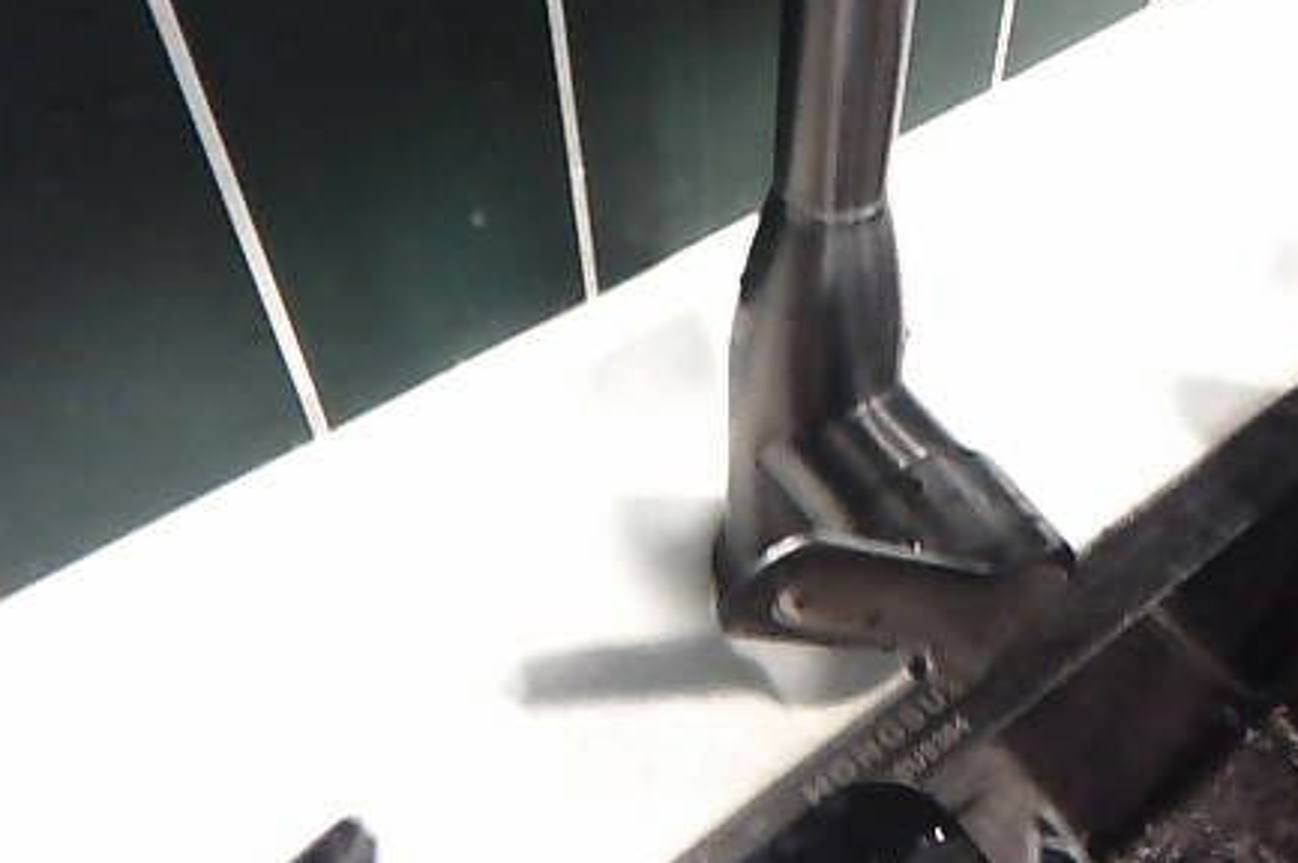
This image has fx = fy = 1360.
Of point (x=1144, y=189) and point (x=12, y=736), point (x=1144, y=189) is lower.
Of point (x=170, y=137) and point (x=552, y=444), point (x=552, y=444) is lower.
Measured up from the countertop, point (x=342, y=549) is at 2.7 cm.
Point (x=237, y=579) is 3.7 cm above the countertop.
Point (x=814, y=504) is 7.2 cm above the countertop.
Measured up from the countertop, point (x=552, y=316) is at 5.6 cm.
